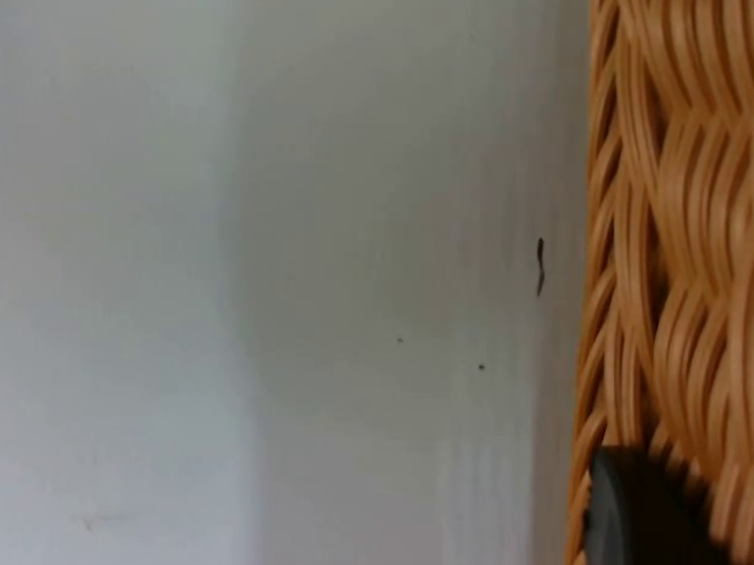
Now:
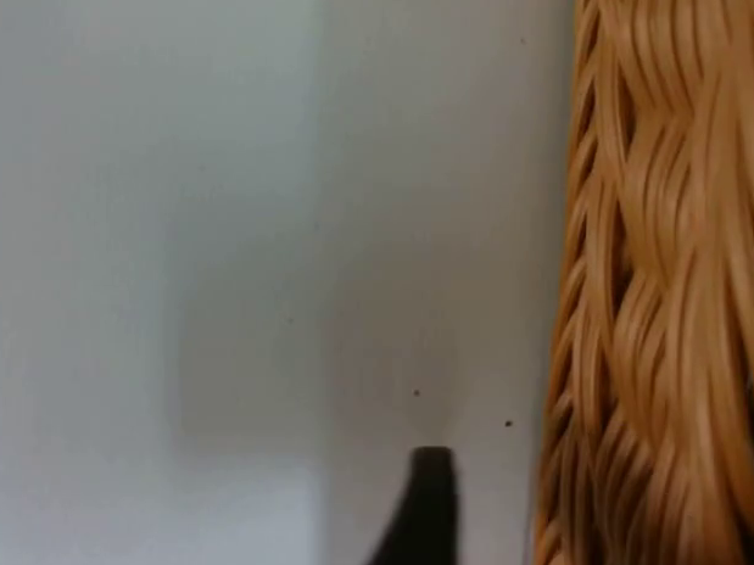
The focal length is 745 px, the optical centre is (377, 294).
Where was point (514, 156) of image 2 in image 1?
[468, 137]
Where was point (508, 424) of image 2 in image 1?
[481, 367]
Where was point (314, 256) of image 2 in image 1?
[301, 227]
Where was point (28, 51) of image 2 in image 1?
[62, 69]
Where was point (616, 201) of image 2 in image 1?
moved
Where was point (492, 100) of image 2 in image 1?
[446, 90]
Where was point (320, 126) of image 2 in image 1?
[301, 118]
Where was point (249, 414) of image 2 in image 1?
[253, 360]
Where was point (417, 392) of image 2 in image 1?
[395, 341]
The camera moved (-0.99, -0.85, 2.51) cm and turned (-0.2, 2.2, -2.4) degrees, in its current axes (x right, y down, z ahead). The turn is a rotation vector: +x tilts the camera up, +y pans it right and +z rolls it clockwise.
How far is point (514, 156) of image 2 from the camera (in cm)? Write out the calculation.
In image 1: (468, 137)
Lens distortion: small
Corrected for the turn = (468, 137) rotated by (0.2, -2.2, 2.4) degrees = (446, 138)
Parallax in x = 446 − 514 = -68 px
Pixels from centre = 446 − 377 = 69 px
Depth = (focal length × move right − pixels from centre × move ahead) / parallax = (745 × (-0.99) − 69 × 2.51) / (-68) = (-737.55 − 173.19) / (-68) = -910.74 / (-68) = 13.4 cm
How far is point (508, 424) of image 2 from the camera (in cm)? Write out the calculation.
In image 1: (481, 367)
Lens distortion: small
Corrected for the turn = (481, 367) rotated by (0.2, -2.2, 2.4) degrees = (449, 368)
Parallax in x = 449 − 508 = -59 px
Pixels from centre = 449 − 377 = 72 px
Depth = (focal length × move right − pixels from centre × move ahead) / parallax = (745 × (-0.99) − 72 × 2.51) / (-59) = (-737.55 − 180.72) / (-59) = -918.27 / (-59) = 15.6 cm
